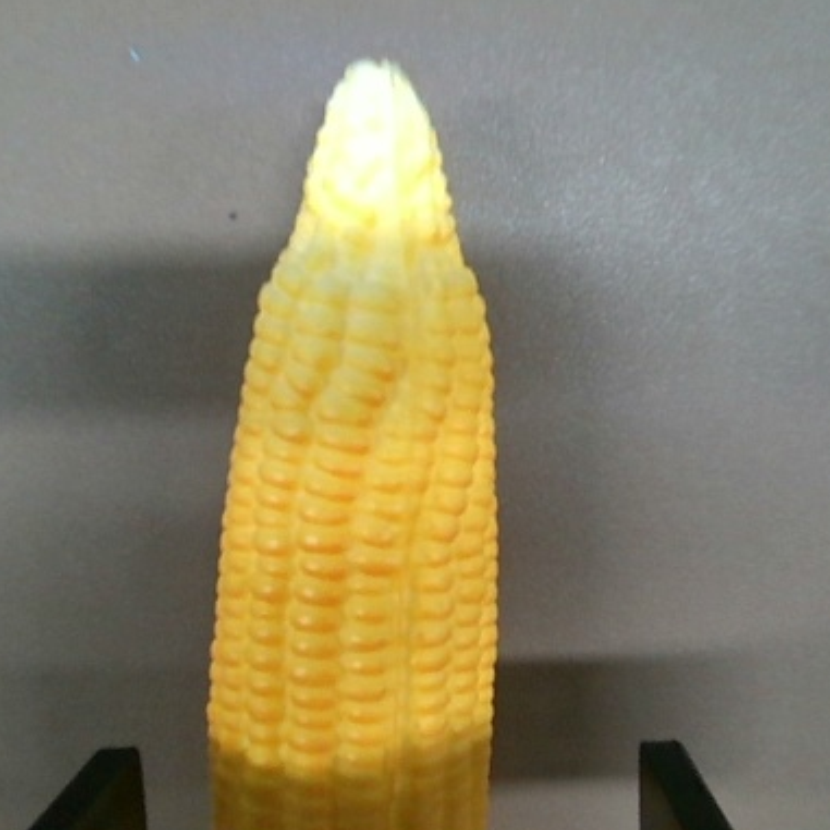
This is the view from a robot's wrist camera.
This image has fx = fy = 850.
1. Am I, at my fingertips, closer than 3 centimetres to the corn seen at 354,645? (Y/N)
N.
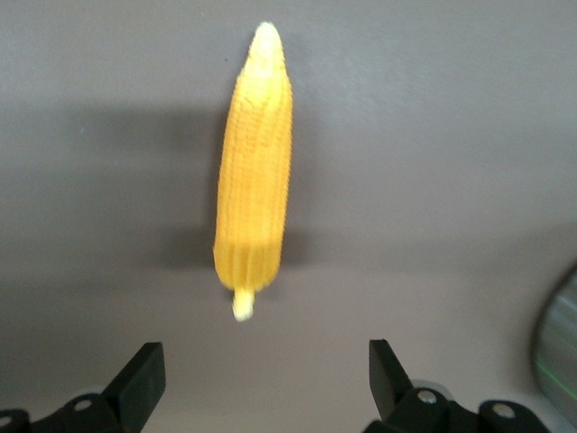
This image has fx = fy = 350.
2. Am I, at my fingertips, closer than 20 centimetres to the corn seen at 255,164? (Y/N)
Y.
